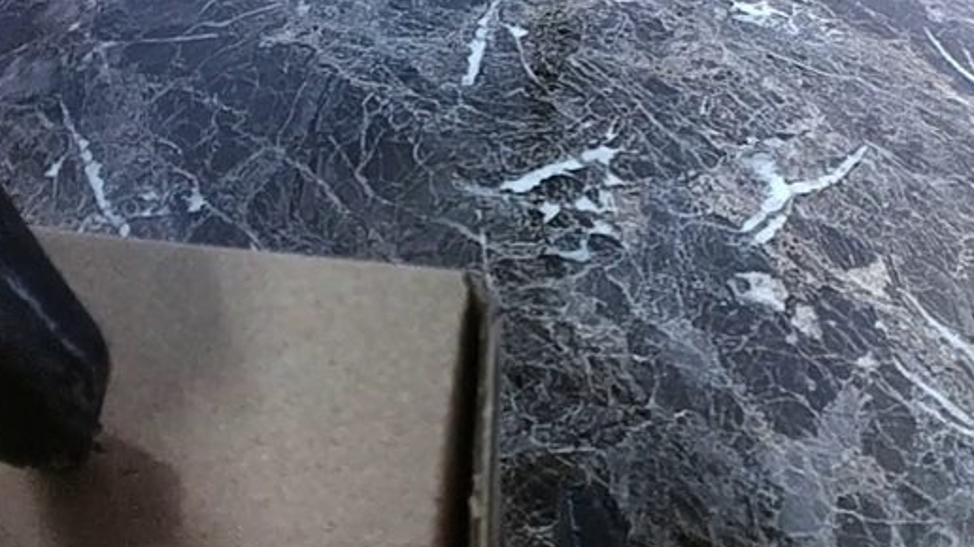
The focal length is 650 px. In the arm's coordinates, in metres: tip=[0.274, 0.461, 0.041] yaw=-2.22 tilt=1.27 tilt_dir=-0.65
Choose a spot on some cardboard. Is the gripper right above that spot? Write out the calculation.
Cardboard: at (293, 480)
Going straight down, the gripper lands at: (515, 508)
Offset right in the image ≈ -0.016 m
Offset up in the image ≈ -0.018 m (as if seen from straight overhead; perspective puts the point's pixel above the landing spot)
Image right, in the arm's axes = (cos(yaw), sin(yaw)) = (cos(-2.22), sin(-2.22)) = (-0.605, -0.797)
Image up, in the arm's axes = (-sin(yaw), cos(yaw)) = (0.797, -0.605)
Move = offset right × image right + offset up × image up = -0.016 × (-0.605, -0.797) + (-0.018) × (0.797, -0.605) = (-0.005, 0.024) m
Goal = tip + move = (0.274, 0.461) + (-0.005, 0.024) = (0.269, 0.485) m
Length of the move = √((-0.005)² + 0.024²) = 0.025 m
Lined up (within 0.02 m)? 0.025 ≥ 0.02, so no
